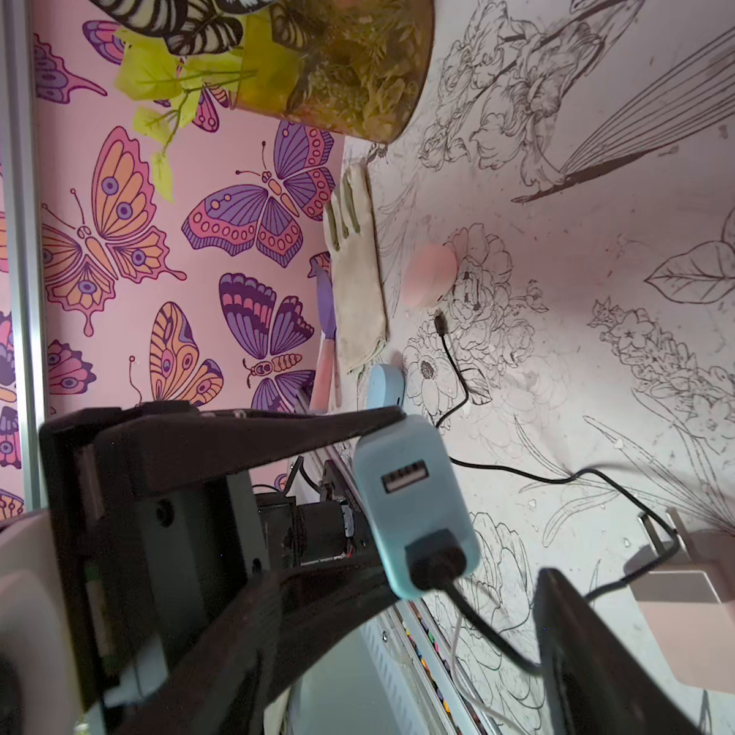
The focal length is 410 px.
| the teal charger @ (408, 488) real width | 2.5 centimeters. |
